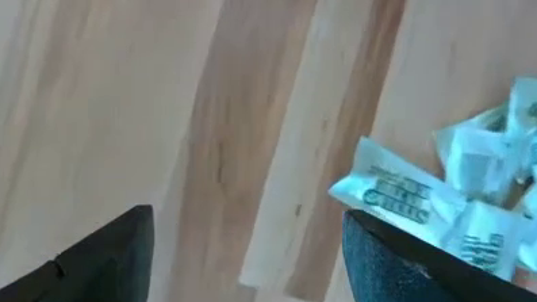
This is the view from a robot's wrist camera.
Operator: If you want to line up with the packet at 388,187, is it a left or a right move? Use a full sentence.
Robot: The lateral correction needed for the packet at 388,187 is to the right.
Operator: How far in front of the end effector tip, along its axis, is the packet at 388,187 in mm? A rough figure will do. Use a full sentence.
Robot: The approach-axis offset between the TCP and the packet at 388,187 is 98 mm.
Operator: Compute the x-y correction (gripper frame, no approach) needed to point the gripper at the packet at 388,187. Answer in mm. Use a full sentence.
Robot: The sideways and vertical offset from the gripper's axis to the packet at 388,187 is 74 mm to the right and 32 mm down.
